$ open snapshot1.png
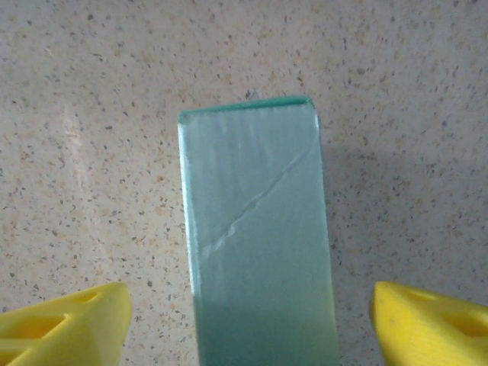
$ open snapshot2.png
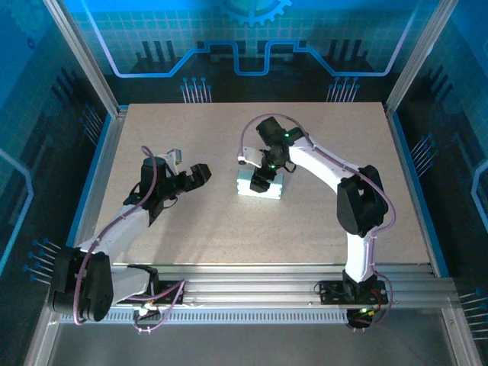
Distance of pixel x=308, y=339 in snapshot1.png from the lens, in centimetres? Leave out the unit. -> 8.6
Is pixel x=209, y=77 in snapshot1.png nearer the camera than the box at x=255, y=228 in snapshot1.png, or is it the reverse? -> box at x=255, y=228 in snapshot1.png
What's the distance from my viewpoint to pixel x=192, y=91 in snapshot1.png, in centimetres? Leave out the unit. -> 19.2
